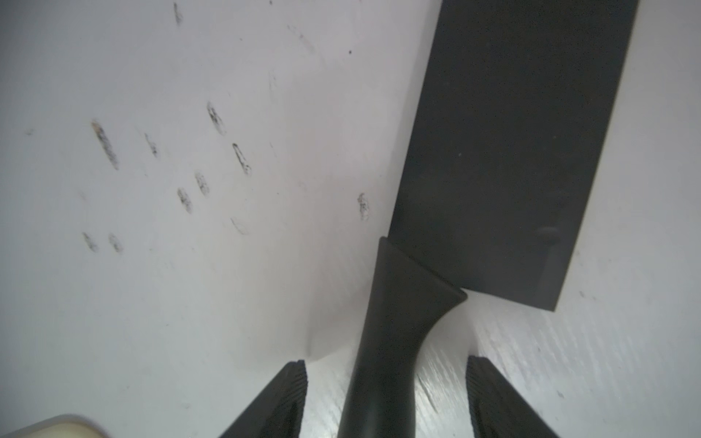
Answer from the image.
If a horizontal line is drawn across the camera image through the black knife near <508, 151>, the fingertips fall below it.
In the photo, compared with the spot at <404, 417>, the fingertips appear higher.
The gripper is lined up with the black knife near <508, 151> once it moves 52 mm to the right and 69 mm up.
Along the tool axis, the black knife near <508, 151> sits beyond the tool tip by 31 mm.
